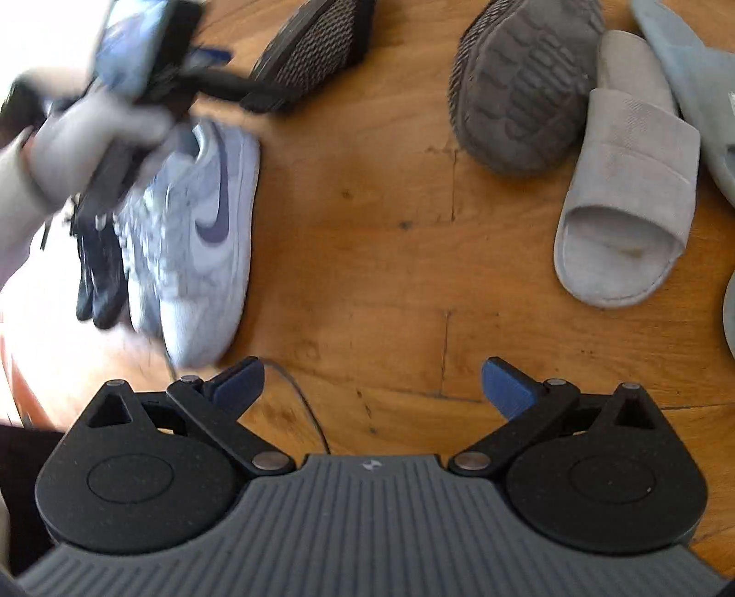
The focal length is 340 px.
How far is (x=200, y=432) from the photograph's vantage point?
68 millimetres

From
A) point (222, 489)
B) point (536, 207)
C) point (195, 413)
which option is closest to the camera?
point (222, 489)

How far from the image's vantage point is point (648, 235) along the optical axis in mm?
164

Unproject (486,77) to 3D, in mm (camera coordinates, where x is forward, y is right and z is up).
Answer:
(163, 66, 122)

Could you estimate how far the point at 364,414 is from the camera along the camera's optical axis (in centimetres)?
24.9

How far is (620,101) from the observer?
0.478 feet

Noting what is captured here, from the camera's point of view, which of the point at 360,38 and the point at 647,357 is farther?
the point at 360,38

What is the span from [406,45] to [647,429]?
352 mm

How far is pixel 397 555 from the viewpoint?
0.04m

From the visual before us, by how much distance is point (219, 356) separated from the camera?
305 millimetres

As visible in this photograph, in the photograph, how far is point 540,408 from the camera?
7.6 cm

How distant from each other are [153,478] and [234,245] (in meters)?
0.27

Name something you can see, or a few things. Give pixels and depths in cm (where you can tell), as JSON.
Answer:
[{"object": "grey slipper", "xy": [629, 183], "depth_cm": 15.1}, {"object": "blue-grey slipper", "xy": [688, 59]}, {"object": "matching dotted shoe", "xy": [519, 92], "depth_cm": 16.6}]

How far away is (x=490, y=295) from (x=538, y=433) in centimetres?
16.7

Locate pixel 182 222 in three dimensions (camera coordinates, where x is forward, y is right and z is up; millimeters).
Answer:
(260, -164, 58)

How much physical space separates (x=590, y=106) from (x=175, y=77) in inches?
10.65

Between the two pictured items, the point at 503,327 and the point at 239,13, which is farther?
the point at 239,13

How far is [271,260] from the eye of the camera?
0.987ft
